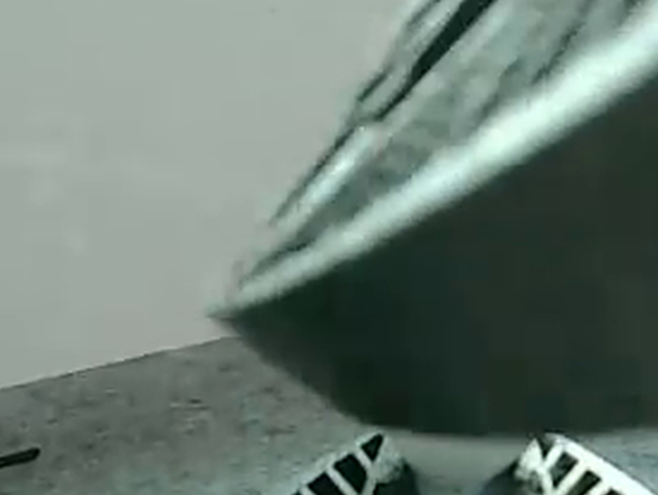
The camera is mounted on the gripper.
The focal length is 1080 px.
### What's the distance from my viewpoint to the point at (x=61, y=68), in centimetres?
Close to 45.6 centimetres.

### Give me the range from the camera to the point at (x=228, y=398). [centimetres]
46.8 centimetres or so.

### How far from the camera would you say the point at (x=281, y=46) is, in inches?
19.7 inches from the camera.

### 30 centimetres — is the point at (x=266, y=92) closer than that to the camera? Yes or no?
no

